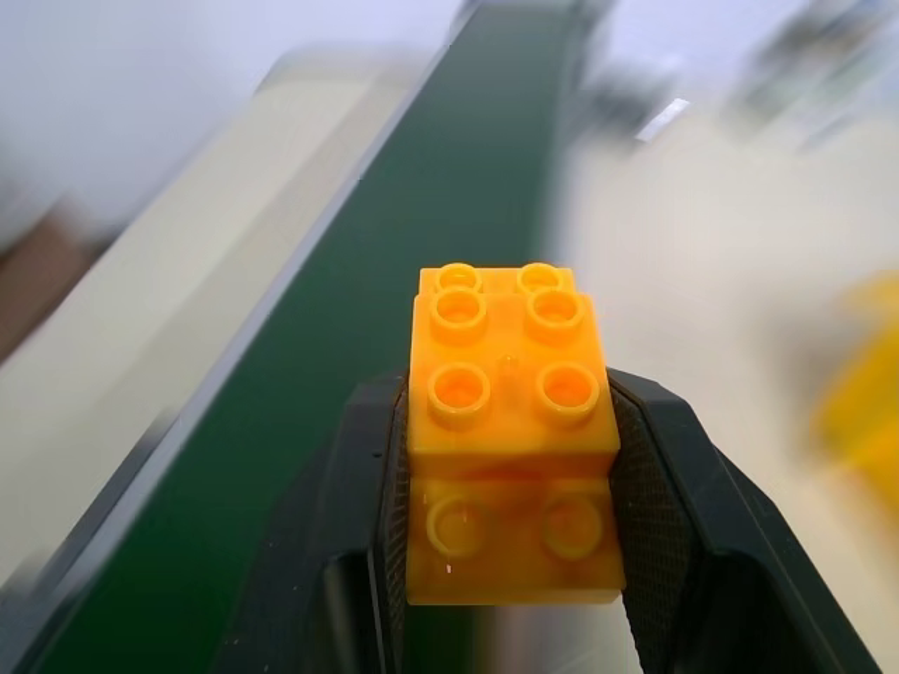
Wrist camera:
For a two-finger grasp, how wide is the block? Answer: 1.2 in
Give the depth of the block relative to the camera. Answer: 3.2 in
